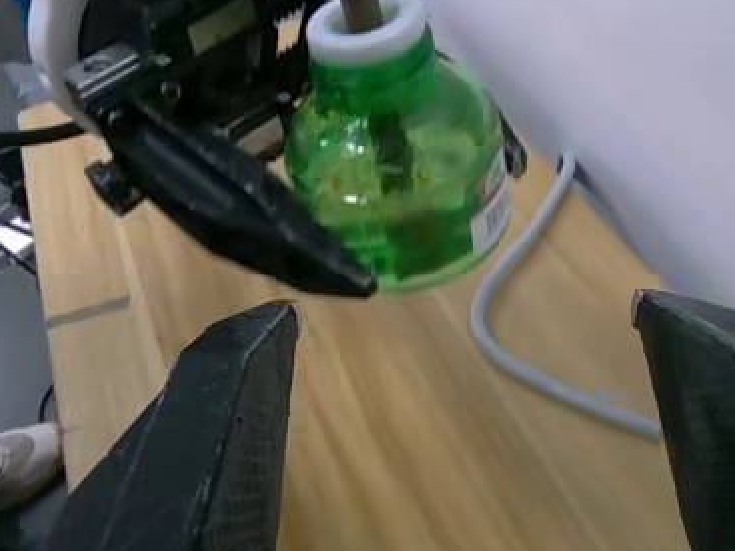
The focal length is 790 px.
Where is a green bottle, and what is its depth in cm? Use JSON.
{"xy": [396, 146], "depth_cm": 15.2}
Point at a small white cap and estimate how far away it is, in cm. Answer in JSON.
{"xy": [334, 46], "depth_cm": 14.1}
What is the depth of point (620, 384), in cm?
36.0
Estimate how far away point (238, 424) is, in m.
0.071
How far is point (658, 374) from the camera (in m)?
0.100
